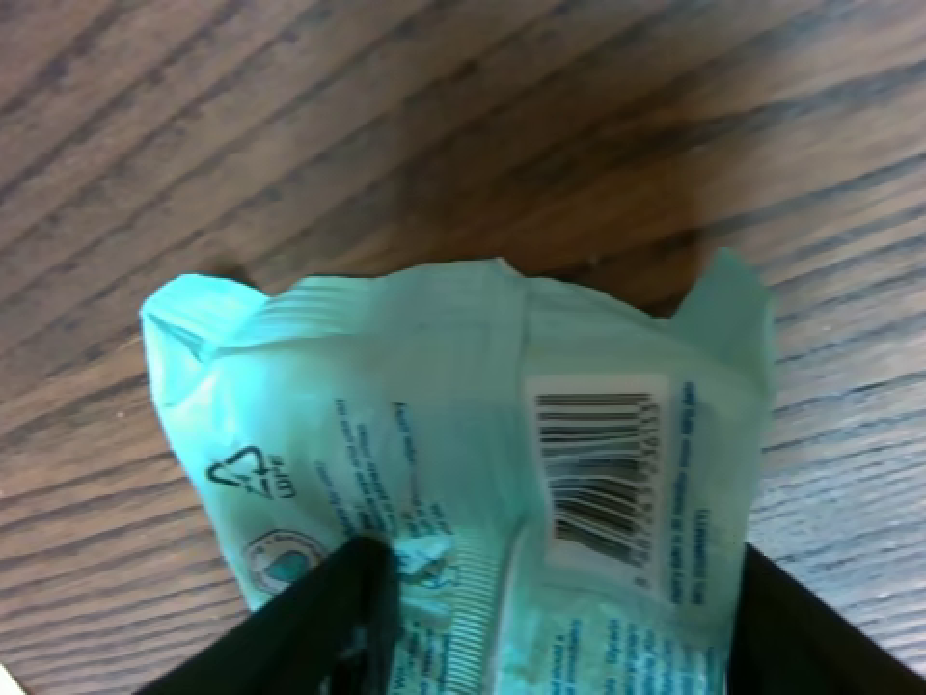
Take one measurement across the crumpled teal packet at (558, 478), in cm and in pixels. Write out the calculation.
Physical span ~ 7.3 cm
Opposite edges: (199, 493), (758, 470)
Span in the image = sqrt((758 - 199)**2 + (493 - 470)**2) = 559 px
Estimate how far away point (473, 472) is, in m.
0.076
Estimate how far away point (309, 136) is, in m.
0.081
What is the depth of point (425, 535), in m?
0.081
